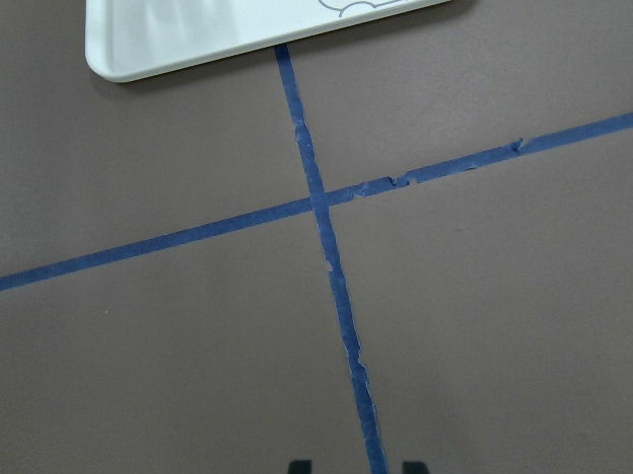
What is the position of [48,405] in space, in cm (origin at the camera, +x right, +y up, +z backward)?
(-16.8, -10.6, -29.4)

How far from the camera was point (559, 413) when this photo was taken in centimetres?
24.8

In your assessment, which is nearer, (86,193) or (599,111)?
(599,111)

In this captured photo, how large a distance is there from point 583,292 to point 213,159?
0.812ft

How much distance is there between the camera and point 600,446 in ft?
0.79

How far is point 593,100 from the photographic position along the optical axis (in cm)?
29.7

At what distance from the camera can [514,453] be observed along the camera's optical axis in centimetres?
24.5

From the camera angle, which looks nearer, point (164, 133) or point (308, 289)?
point (308, 289)

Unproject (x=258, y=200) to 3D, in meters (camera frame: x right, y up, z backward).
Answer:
(-0.039, 0.025, -0.314)

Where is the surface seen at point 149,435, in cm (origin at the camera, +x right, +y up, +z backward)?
(-9.9, -11.8, -27.9)

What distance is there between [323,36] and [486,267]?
0.20 m

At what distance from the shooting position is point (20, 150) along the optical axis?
36.0 cm

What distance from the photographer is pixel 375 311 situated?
0.28 m

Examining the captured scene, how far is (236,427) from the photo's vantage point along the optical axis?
0.891 ft

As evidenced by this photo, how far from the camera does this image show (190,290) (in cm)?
30.2

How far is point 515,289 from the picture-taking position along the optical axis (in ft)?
0.89

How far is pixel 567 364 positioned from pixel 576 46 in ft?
0.68

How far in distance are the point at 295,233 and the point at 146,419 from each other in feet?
0.47

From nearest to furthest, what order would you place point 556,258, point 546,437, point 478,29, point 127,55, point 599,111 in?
1. point 546,437
2. point 556,258
3. point 599,111
4. point 478,29
5. point 127,55

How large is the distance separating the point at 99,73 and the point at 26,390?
231 millimetres

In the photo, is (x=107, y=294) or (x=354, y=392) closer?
(x=354, y=392)

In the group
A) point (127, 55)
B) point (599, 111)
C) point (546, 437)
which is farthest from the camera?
point (127, 55)

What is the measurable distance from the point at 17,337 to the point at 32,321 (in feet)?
0.05
